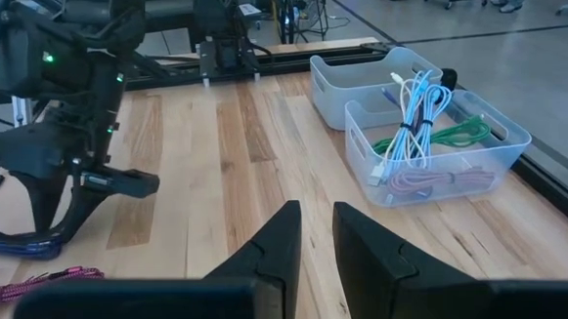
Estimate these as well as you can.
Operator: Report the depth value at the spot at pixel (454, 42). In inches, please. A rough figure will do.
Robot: 128in
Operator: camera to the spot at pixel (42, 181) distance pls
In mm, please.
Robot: 311mm
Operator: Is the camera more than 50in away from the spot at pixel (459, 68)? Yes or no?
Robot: yes
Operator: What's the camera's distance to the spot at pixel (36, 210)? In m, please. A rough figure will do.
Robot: 0.33m
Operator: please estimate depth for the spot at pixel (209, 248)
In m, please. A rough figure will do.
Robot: 0.35m
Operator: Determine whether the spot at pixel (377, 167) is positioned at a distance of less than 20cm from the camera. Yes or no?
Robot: no
